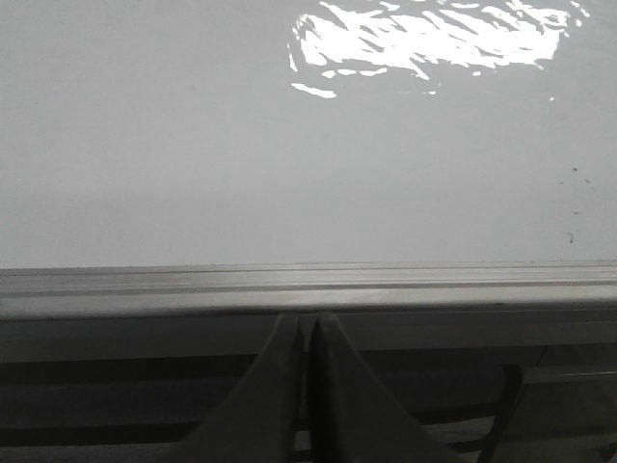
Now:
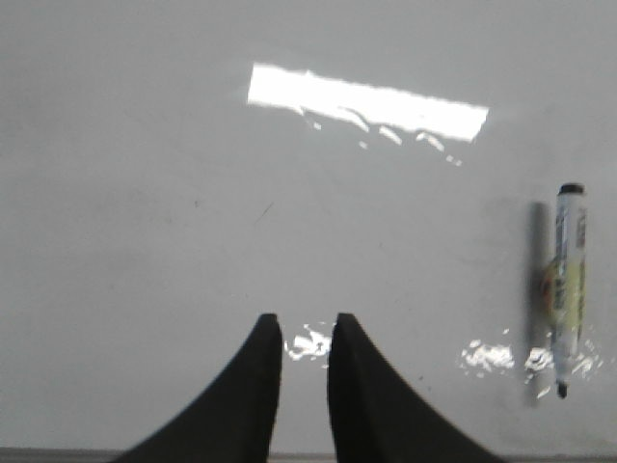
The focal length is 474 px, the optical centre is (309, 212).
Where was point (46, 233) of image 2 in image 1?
[119, 40]
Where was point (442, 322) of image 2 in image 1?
[594, 108]
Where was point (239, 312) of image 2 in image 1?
[342, 113]
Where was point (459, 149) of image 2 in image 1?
out of view
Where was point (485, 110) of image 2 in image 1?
out of view
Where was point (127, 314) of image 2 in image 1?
[219, 122]
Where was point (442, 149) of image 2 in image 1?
out of view
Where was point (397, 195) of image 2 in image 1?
out of view
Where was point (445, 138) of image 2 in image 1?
out of view
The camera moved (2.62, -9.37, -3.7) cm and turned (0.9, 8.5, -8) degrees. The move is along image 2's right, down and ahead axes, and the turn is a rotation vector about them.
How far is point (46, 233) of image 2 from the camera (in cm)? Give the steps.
In image 1: (119, 40)
Lens distortion: small
Without the rotation = (119, 40) rotated by (-0.9, -8.5, 8) degrees = (61, 5)
Disparity in y = 5 - 233 = -228 px
Pixels from centre = 5 - 212 = -207 px
Depth = (focal length * move down - pixels from centre * move ahead) / disparity = (474 * (-9.37) - (-207) * (-3.7)) / (-228) = (-4441.38 - 765.9) / (-228) = -5207.28 / (-228) = 22.8 cm
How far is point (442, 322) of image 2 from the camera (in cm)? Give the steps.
In image 1: (594, 108)
Lens distortion: small
Without the rotation = (594, 108) rotated by (-0.9, -8.5, 8) degrees = (515, 156)
Disparity in y = 156 - 322 = -166 px
Pixels from centre = 156 - 212 = -56 px
Depth = (focal length * move down - pixels from centre * move ahead) / disparity = (474 * (-9.37) - (-56) * (-3.7)) / (-166) = (-4441.38 - 207.2) / (-166) = -4648.58 / (-166) = 28.0 cm
